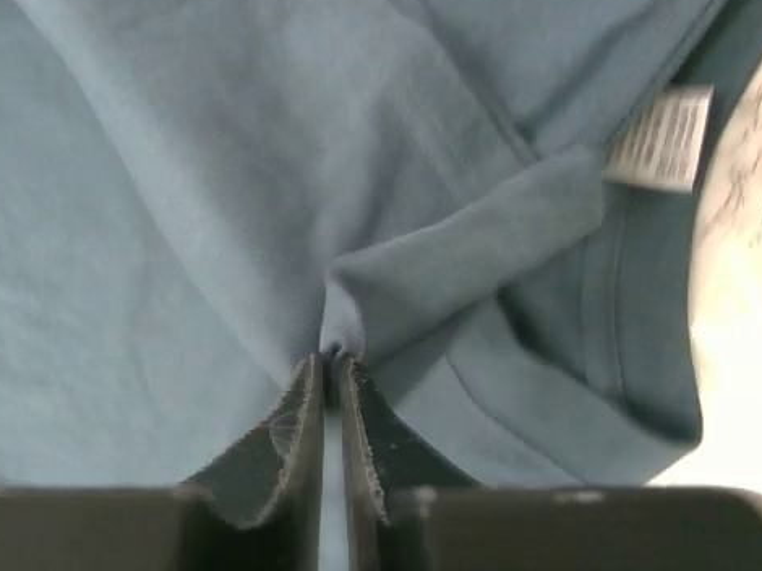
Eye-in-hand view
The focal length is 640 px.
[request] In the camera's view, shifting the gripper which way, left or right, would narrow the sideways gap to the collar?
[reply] Right
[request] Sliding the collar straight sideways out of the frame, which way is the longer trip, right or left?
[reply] Left
